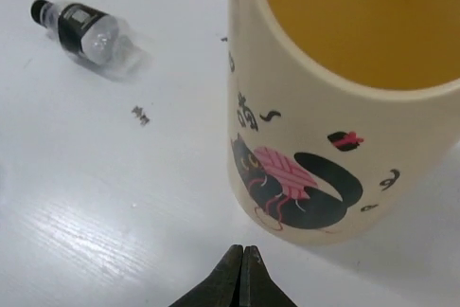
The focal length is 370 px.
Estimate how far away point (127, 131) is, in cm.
46.0
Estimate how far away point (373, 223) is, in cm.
40.7
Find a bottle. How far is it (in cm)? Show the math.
Pixel: (91, 33)
Edge pixels: (74, 54), (92, 8)
Size in pixels = √((92 - 74)² + (54 - 8)²) = 49 px
True size ≈ 6.0 cm
Distance = focal length · true size / size in pixels = 370 · 6.0 / 49 = 45.3 cm
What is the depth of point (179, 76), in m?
0.495
